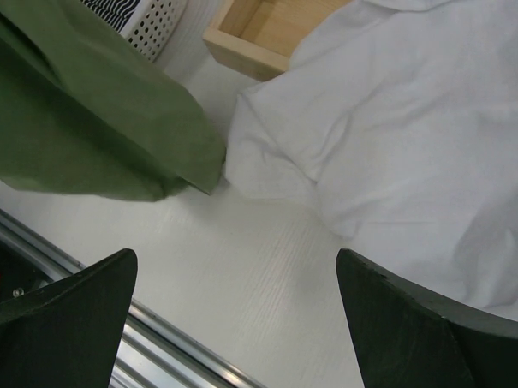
Relative to the gripper, is the white basket at x=150, y=27 on the right or the left in this photo? -> left
is the striped garment at x=116, y=12 on the right or left of the robot hand in this shot? -> left
